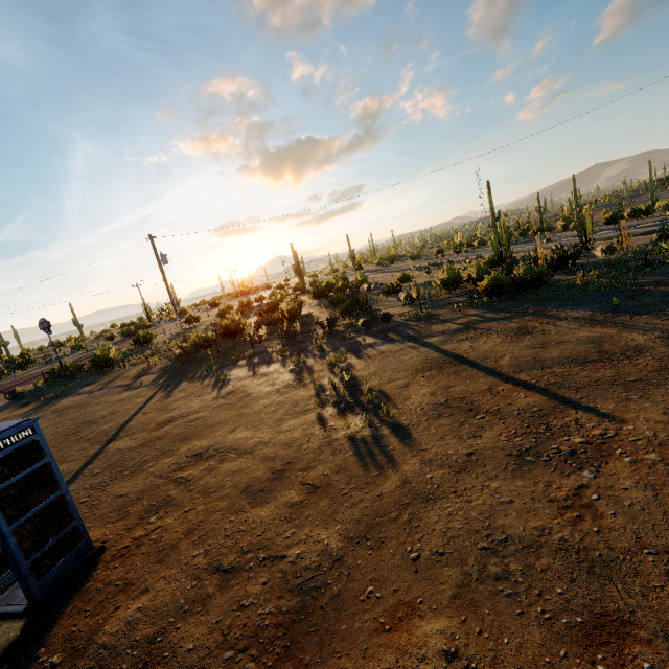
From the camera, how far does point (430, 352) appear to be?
12.3 m

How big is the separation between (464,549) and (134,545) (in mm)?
5608

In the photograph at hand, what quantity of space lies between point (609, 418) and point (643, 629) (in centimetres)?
395

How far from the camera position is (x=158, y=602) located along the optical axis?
15.2 ft

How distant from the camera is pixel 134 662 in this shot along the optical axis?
3.93 metres

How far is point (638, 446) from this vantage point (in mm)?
5254

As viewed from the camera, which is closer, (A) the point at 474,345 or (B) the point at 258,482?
(B) the point at 258,482

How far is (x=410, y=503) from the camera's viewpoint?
536 cm

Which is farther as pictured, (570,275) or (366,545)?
(570,275)

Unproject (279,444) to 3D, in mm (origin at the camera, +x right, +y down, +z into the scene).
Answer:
(-1357, 2728, 8273)

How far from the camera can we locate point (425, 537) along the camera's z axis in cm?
465

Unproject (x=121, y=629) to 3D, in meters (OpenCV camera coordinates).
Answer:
(-2.77, 3.85, 4.36)

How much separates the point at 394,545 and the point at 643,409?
5323 mm

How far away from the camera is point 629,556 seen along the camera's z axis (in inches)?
147

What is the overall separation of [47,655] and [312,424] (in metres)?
5.83

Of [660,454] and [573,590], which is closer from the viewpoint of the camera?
[573,590]

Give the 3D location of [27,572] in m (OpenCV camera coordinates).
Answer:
(-4.50, 3.49, 4.91)

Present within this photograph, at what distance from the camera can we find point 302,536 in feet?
17.1

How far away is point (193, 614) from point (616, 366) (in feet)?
32.3

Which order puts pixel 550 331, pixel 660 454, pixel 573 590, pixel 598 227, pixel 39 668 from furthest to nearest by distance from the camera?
pixel 598 227 → pixel 550 331 → pixel 660 454 → pixel 39 668 → pixel 573 590

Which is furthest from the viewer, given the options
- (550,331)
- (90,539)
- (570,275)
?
(570,275)

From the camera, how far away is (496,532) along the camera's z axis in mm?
4410

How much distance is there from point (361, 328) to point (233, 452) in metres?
11.4
